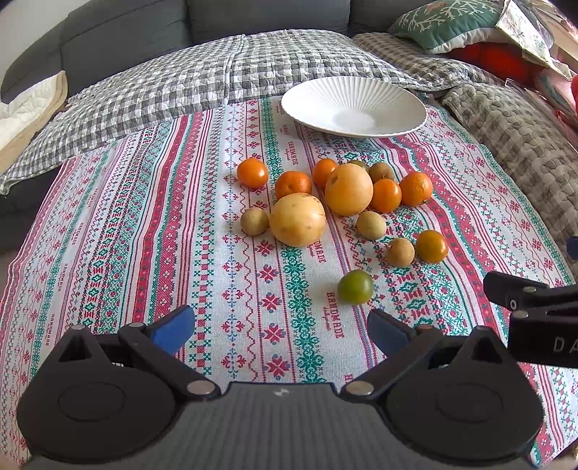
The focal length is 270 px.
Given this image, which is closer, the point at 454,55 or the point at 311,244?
the point at 311,244

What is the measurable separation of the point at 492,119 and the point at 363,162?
0.282 m

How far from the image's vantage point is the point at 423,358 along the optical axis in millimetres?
71

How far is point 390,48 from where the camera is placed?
1.768 ft

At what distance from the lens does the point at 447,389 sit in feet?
0.171

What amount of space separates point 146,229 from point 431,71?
58.4 cm

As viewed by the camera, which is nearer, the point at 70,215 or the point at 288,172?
the point at 288,172

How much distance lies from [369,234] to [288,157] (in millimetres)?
153

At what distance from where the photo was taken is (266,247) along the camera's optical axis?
0.254 m

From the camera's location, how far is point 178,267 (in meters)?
0.245

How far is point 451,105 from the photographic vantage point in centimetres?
35.6

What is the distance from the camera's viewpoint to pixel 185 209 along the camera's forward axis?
0.944 ft

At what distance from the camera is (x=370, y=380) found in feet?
0.206

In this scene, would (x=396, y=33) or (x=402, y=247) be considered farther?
(x=396, y=33)

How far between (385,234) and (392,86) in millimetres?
296

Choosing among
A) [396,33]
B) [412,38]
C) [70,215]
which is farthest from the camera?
[396,33]

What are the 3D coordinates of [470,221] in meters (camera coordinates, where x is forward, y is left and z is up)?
(0.237, -0.203, 0.028)

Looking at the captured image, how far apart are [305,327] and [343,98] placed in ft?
1.215

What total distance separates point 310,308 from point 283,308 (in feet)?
0.073

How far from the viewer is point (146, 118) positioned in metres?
0.426

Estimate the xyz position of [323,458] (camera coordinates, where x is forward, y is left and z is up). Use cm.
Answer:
(3.9, -0.8, -4.0)

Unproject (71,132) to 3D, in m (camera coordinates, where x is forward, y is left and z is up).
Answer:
(0.438, 0.485, 0.266)

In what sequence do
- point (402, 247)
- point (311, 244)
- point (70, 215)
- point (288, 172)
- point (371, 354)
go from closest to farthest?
point (371, 354) → point (402, 247) → point (311, 244) → point (288, 172) → point (70, 215)
